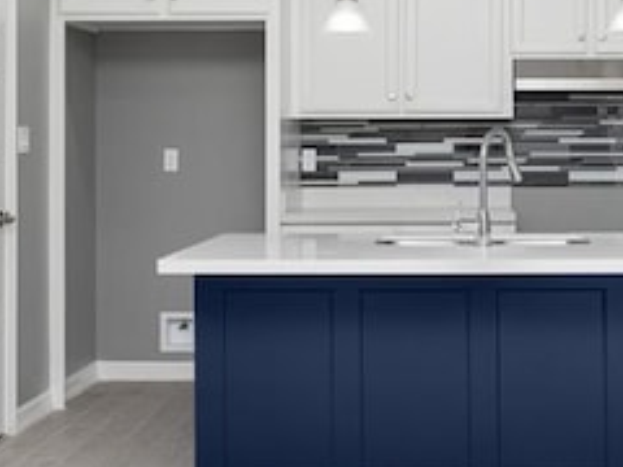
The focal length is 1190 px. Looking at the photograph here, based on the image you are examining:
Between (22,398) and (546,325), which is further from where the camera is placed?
(22,398)

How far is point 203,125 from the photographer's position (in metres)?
6.02

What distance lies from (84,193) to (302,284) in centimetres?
251

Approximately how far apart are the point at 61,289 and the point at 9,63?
3.57 ft

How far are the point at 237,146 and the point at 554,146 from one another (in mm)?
1593

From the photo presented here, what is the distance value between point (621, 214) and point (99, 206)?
2611mm

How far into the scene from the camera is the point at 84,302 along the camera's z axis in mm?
5992

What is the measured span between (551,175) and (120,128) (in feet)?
7.12

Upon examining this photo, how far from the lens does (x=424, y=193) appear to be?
19.5 ft

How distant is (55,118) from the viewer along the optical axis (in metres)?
5.42

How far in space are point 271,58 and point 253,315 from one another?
1907 millimetres

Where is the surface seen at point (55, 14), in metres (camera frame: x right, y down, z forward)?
(-1.11, -0.97, 5.39)

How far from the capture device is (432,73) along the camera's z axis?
5.58 meters

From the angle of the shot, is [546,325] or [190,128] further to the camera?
[190,128]

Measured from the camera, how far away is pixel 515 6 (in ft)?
18.0

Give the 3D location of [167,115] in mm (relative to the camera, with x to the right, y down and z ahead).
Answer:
(-704, -592, 6034)

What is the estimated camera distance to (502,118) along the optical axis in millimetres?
5720

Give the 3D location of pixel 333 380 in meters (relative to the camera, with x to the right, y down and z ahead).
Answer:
(0.07, 0.45, 3.72)

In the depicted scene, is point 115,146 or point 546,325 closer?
point 546,325

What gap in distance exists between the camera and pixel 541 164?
19.5 ft

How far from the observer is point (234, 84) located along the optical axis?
19.6 ft
